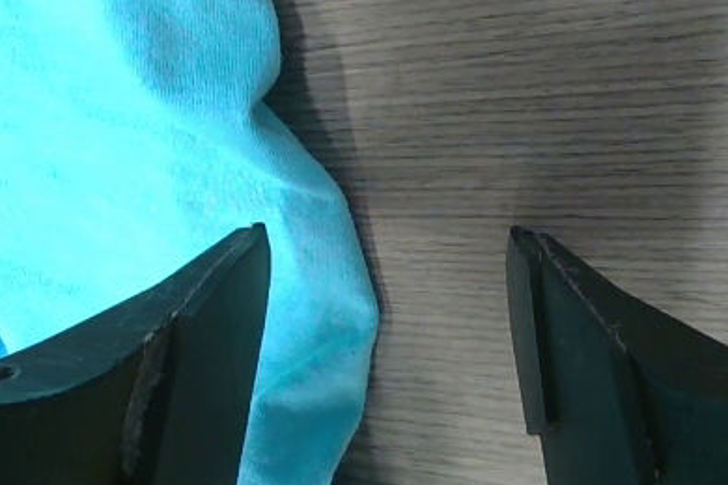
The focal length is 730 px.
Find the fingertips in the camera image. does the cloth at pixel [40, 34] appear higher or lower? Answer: higher
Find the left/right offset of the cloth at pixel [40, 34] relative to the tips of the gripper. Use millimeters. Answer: 75 left
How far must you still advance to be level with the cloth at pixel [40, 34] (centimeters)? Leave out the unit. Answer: 3.8
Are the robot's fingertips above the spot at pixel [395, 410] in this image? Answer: yes
